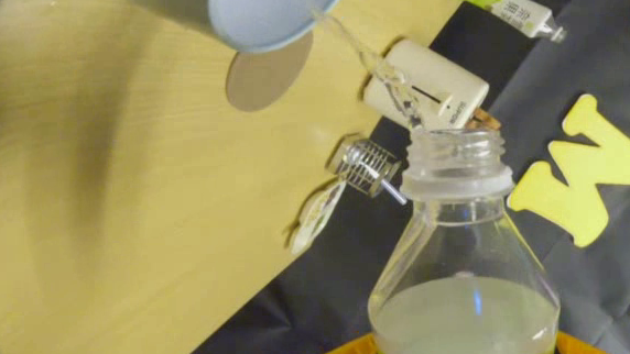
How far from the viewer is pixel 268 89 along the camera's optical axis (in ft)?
1.29

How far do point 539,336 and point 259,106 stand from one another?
1.243 ft

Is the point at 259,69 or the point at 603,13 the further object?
the point at 603,13

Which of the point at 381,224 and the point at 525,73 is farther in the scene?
the point at 381,224

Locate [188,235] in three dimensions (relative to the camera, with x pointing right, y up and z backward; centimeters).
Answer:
(-17.0, -7.8, -42.9)

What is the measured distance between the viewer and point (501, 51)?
64.0 centimetres

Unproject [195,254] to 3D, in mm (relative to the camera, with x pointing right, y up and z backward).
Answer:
(-178, -114, -468)

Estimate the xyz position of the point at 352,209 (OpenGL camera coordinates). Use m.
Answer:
(0.096, -0.093, -0.893)

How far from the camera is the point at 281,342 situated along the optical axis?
3.135ft

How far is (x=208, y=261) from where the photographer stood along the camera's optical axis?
51.6 cm

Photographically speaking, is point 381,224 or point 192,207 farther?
point 381,224

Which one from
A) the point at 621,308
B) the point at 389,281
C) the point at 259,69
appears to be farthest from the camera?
the point at 621,308

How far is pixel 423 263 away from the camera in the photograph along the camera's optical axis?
9.7 cm

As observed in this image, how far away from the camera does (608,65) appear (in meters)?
0.54

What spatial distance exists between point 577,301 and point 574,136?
1.877ft

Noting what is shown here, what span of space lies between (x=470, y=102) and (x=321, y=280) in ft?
2.48

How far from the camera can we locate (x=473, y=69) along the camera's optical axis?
68.0 centimetres

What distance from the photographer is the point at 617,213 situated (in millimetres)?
637

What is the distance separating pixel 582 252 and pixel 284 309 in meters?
0.91

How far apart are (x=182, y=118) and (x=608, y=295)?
1116 mm

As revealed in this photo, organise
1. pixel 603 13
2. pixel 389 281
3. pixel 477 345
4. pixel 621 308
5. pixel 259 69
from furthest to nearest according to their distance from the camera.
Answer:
pixel 621 308
pixel 603 13
pixel 259 69
pixel 389 281
pixel 477 345

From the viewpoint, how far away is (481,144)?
3.56 inches

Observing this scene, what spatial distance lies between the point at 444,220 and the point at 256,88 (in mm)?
320
